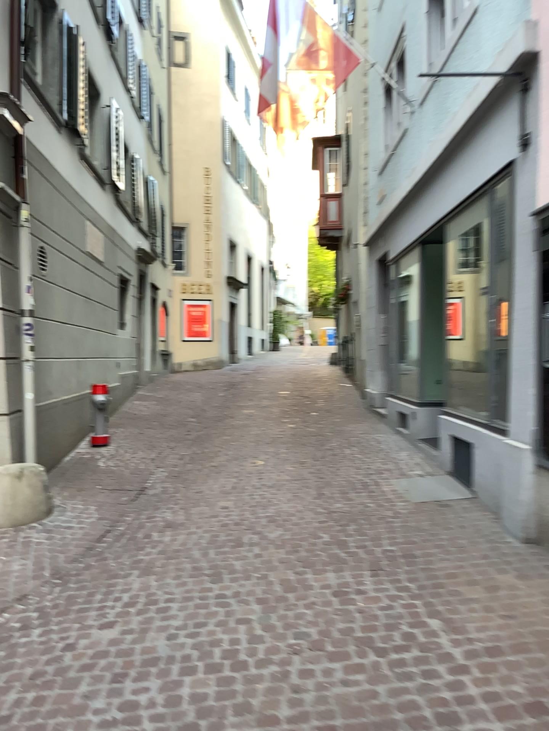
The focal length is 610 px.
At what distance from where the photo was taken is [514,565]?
11.5 feet

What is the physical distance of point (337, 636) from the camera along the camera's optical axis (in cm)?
284

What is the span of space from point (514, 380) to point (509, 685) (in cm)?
211

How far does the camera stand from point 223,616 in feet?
10.4

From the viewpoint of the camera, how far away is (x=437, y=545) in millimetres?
3846

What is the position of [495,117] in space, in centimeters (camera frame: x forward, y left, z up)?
(453, -163, 177)

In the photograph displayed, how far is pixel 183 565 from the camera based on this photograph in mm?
3910

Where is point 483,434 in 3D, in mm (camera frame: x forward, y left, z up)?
(4508, -1540, -562)

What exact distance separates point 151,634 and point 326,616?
2.85 feet

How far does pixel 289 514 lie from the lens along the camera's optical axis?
4.70 m

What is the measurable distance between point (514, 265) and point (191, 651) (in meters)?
3.04

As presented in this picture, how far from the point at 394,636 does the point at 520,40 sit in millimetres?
3703

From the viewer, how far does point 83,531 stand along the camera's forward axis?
468cm

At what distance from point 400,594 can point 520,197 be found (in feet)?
8.57

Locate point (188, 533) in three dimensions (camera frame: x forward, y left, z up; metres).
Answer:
(4.48, 0.62, -1.29)

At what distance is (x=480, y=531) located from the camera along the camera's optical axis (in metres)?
4.02

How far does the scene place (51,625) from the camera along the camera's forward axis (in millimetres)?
3256
